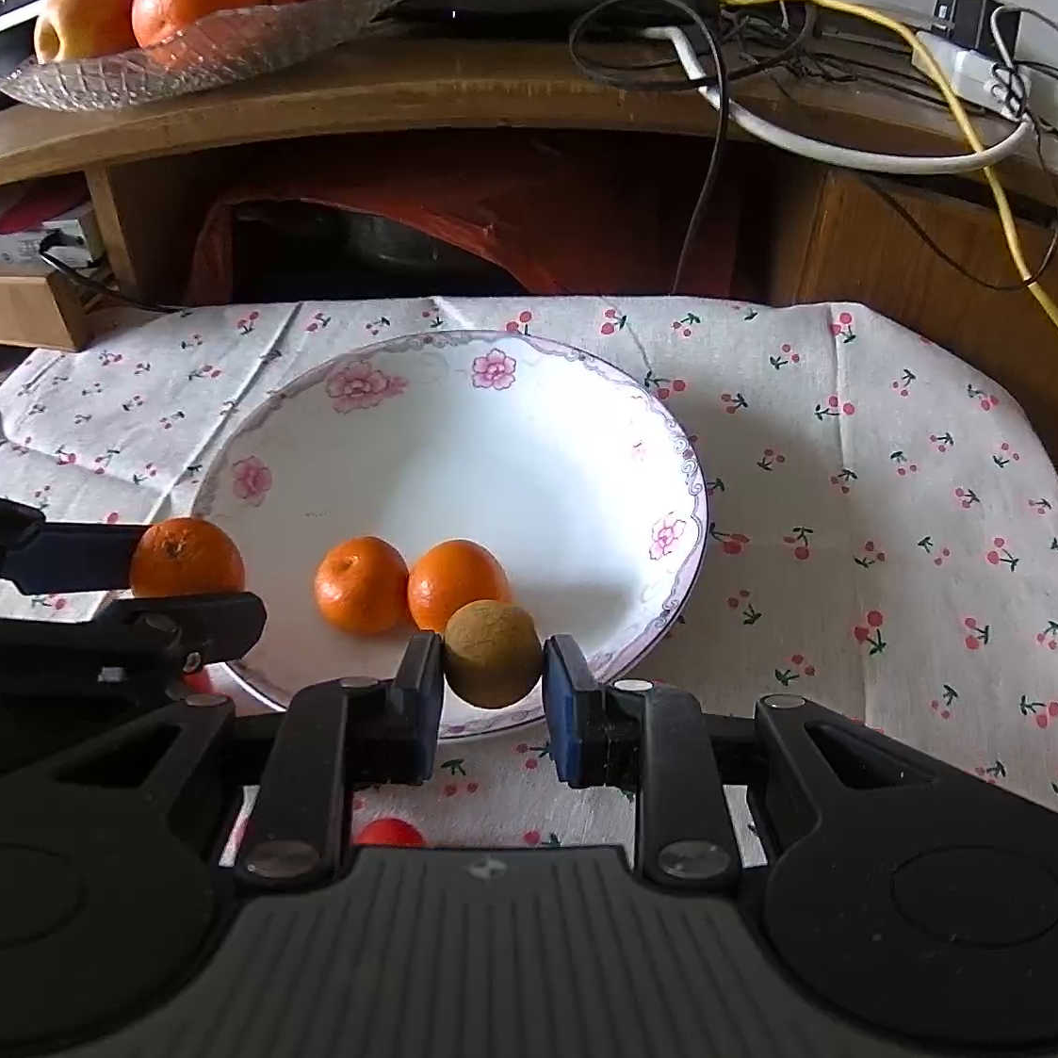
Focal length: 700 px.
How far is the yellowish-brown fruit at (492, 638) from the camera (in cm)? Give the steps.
Physical size: about 2.2 cm
Endpoints: (492, 600), (492, 708)
Size in pixels = 708 - 600 = 108 px
Depth = focal length * physical size / size in pixels = 700 * 2.2 / 108 = 14.3 cm
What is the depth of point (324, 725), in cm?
8.5
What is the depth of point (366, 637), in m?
0.232
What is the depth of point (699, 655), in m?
0.228
